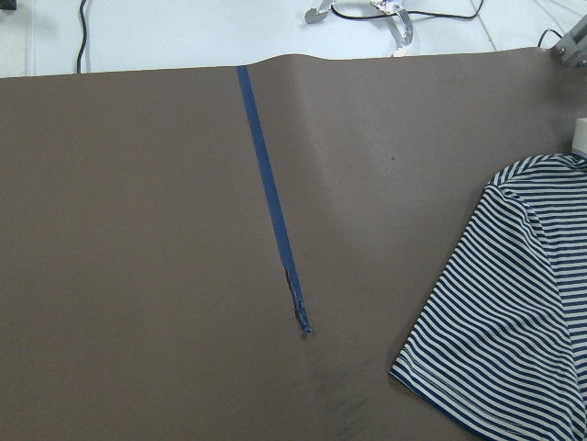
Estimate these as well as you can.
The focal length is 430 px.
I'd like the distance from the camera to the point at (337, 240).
35.5cm
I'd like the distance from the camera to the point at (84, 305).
30.1cm
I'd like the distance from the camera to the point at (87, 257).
31.4cm
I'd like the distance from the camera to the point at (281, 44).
55.9cm
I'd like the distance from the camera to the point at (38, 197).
32.3cm
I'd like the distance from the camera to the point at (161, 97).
37.4cm
